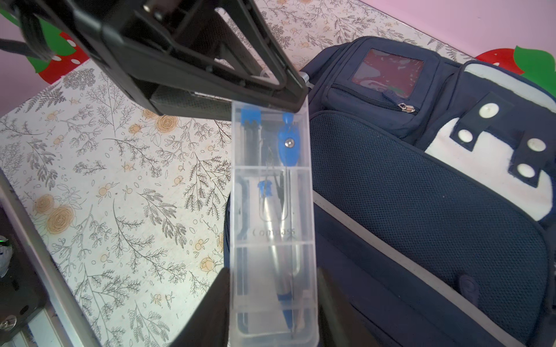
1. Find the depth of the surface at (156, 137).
roughly 33 cm
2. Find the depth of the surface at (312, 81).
roughly 29 cm
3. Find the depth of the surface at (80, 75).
roughly 39 cm
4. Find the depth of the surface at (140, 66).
roughly 8 cm
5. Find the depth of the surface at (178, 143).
roughly 33 cm
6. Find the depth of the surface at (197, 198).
roughly 29 cm
